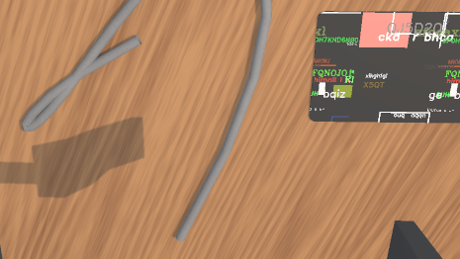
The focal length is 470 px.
Prompt: Determine how far the end effector tips are from the card. Measure in cm. Roughly is fine.
Response: My estimate: 15 cm.

